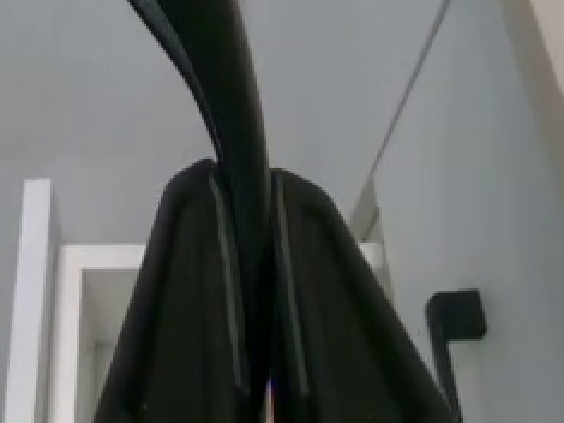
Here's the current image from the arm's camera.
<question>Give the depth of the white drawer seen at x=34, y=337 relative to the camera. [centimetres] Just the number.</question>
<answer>45.2</answer>
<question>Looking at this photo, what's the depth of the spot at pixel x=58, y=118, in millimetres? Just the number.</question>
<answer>1168</answer>
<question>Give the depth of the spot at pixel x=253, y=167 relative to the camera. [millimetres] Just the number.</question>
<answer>104</answer>
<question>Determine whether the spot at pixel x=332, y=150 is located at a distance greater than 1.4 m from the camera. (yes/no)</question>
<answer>no</answer>
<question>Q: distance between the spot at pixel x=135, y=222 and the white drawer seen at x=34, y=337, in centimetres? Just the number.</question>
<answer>64.6</answer>
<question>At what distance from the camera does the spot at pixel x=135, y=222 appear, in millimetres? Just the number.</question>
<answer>1091</answer>
